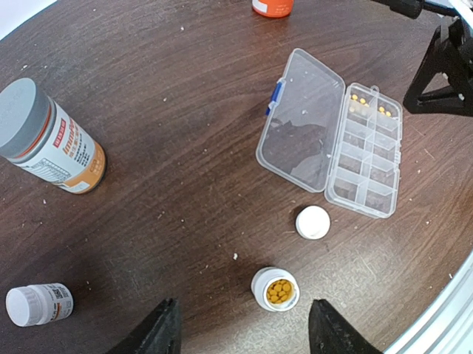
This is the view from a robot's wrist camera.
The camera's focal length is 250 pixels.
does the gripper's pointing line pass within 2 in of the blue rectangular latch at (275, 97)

No

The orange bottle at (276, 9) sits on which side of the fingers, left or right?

Right

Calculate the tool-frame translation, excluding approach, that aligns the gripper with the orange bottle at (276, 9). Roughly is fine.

Right: 0.04 m, up: 0.18 m

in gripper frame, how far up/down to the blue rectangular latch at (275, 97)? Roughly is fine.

Up: 0.07 m

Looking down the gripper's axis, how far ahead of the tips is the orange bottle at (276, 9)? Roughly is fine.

0.26 m

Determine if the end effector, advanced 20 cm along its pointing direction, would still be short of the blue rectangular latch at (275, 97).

No

